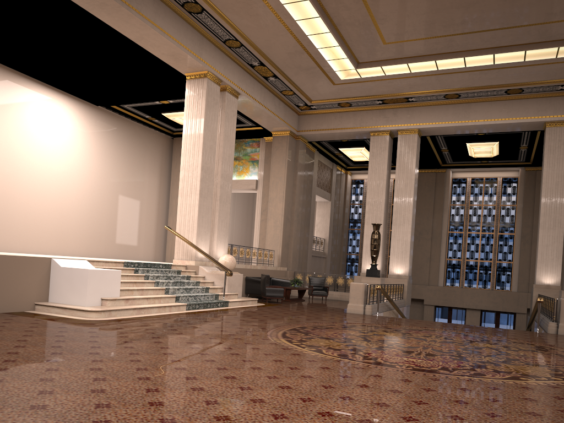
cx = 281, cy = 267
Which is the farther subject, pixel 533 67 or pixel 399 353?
pixel 533 67

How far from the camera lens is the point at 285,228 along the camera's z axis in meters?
18.9

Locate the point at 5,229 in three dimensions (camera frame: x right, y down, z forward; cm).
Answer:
(-816, -110, 1431)

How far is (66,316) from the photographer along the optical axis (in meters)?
8.19

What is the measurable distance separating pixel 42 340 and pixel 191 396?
2.98 m

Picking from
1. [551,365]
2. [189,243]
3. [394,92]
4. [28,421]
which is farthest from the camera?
[394,92]

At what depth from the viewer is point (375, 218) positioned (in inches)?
706

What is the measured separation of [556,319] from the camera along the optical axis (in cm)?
1090

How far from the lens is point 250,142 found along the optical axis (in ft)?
66.3

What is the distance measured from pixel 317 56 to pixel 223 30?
2.92 meters

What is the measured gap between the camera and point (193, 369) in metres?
4.82

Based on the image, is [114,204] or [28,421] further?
[114,204]

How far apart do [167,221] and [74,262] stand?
12115 millimetres

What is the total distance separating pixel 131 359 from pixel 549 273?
14.6 m

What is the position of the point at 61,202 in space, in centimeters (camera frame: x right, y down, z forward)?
(-730, -215, 1609)

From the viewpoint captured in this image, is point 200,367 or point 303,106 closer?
point 200,367

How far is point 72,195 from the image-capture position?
16.5m

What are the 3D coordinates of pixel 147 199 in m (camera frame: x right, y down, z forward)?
(-5.52, -2.78, 19.96)

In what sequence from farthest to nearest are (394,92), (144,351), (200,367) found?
(394,92), (144,351), (200,367)

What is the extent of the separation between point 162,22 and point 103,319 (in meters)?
7.43

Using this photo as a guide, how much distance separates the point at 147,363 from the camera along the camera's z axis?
4.93 meters

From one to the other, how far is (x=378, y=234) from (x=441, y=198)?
8563 mm

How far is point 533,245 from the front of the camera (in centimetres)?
2175
